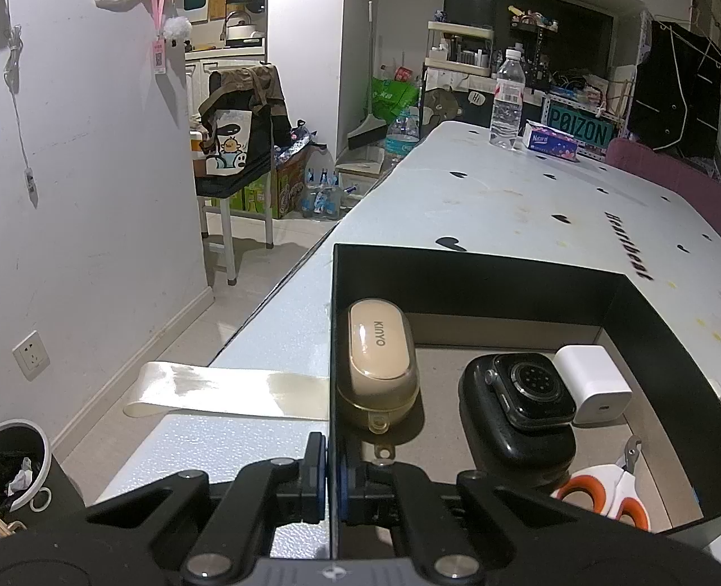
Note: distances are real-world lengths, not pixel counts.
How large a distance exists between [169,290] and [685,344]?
131.4 centimetres

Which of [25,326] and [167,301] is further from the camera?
[167,301]

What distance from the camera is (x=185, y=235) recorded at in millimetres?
1273

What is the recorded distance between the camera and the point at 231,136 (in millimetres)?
1282

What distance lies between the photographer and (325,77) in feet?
6.366

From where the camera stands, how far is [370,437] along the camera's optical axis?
7.86 inches

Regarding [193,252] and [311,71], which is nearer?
[193,252]

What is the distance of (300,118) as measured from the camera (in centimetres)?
210.8

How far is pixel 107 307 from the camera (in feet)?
3.244

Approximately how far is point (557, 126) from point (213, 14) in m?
2.270

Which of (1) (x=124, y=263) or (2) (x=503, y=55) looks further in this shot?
(2) (x=503, y=55)

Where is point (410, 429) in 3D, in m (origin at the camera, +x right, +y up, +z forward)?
(0.026, -0.070, 0.207)

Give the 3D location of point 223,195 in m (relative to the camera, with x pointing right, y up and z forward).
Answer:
(-0.473, 0.352, 1.393)

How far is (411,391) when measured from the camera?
194 millimetres

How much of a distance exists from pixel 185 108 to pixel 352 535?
1.269 meters

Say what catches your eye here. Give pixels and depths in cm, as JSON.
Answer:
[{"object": "black box", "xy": [671, 340], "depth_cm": 19.3}, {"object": "small white adapter", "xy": [595, 385], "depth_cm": 20.8}, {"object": "black watch", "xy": [525, 396], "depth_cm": 17.8}, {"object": "beige earbud case", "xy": [382, 368], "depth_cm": 19.0}]

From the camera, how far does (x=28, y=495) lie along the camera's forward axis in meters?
0.547

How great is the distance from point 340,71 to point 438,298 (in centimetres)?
200.5
